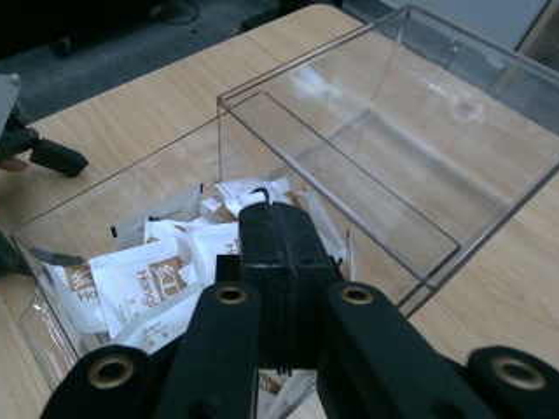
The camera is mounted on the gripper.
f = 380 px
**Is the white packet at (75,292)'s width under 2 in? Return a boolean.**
True

